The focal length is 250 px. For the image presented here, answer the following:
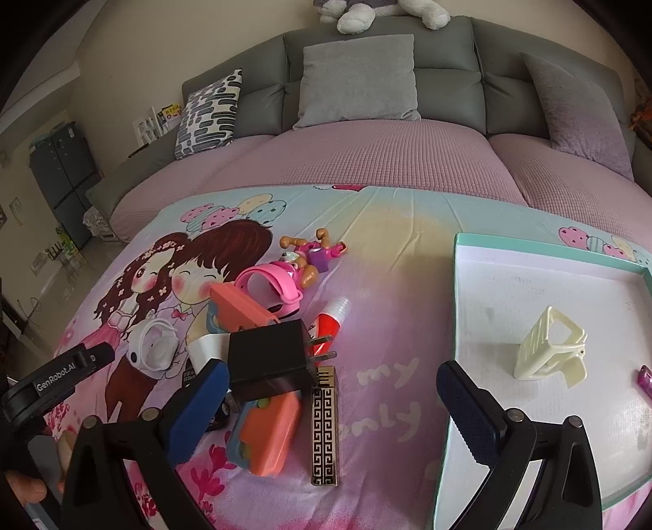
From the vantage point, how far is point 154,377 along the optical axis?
19.1 cm

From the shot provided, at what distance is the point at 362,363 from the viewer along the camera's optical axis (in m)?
0.17

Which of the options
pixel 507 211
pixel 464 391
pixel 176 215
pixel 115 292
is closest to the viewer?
pixel 464 391

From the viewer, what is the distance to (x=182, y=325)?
0.766ft

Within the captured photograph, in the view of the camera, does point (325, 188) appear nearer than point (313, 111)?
Yes

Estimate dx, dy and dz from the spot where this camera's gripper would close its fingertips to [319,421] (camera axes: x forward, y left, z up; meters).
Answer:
(0.007, 0.008, -0.044)

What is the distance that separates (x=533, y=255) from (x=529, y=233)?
2.49 inches

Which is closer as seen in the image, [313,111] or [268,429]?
[268,429]

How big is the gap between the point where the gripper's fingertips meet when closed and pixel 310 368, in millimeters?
17

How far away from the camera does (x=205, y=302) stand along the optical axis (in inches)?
9.67

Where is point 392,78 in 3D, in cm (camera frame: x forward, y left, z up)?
(54.0, -18.5, 62.8)

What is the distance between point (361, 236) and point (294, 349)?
0.16m

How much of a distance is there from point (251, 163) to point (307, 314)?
506mm

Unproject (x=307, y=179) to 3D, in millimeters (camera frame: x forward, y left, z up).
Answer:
(413, 41, 191)

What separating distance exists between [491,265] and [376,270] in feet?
0.37

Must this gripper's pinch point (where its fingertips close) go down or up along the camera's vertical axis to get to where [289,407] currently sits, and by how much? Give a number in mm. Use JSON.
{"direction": "down", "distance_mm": 39}

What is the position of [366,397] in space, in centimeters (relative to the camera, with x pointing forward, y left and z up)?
(15.7, -2.4, -7.4)

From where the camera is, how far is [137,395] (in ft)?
0.58

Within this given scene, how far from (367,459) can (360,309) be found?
117 mm

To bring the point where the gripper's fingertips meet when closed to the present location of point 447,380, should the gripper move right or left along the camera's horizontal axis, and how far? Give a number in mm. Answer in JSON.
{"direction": "right", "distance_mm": 49}

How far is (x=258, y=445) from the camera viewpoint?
127 mm

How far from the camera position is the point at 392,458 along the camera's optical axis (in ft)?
0.41

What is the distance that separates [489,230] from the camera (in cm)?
23.1

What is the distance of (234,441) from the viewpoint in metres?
0.13

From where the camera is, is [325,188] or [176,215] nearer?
[325,188]

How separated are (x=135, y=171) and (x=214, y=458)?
4.765ft

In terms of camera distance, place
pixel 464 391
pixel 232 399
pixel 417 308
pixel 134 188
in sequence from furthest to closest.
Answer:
1. pixel 134 188
2. pixel 417 308
3. pixel 232 399
4. pixel 464 391
